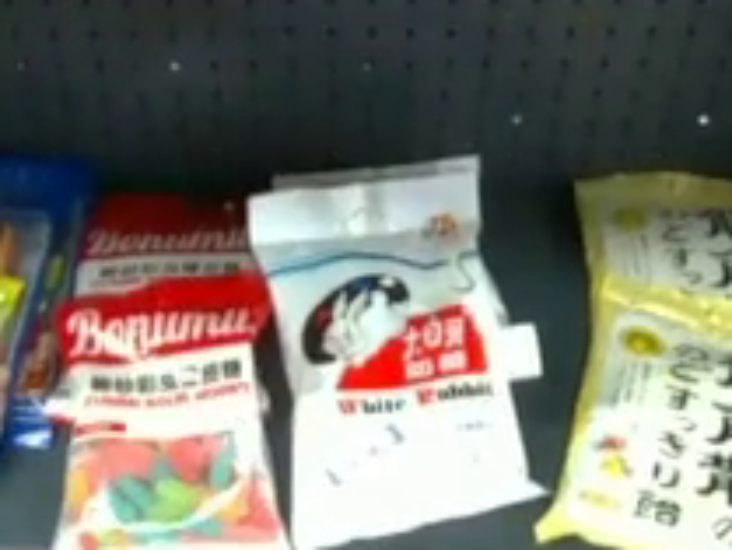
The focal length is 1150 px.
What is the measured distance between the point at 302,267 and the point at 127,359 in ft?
0.380

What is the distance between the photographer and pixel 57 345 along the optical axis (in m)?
0.661

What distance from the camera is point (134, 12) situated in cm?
70.2

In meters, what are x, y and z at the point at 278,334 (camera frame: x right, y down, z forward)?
(-0.052, 0.035, 0.670)

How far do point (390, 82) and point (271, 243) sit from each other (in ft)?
0.447

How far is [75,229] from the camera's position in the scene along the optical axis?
29.47 inches

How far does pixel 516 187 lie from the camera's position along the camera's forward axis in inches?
31.65

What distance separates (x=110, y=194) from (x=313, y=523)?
296mm

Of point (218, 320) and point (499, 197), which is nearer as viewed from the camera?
point (218, 320)

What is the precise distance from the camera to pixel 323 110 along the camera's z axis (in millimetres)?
757

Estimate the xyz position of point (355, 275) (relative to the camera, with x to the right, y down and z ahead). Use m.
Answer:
(-0.007, 0.000, 0.683)

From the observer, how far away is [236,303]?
2.199 feet

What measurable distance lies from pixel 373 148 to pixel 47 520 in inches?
12.80

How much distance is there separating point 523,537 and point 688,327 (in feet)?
0.570

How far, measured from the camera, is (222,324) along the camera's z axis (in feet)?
2.147

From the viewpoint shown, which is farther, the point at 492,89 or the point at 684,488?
the point at 492,89

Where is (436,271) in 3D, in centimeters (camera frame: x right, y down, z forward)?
(4.0, -0.2, 68.8)

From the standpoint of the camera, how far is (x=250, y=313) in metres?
0.662

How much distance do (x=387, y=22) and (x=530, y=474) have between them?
28.5 cm

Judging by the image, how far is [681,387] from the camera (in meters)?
0.670
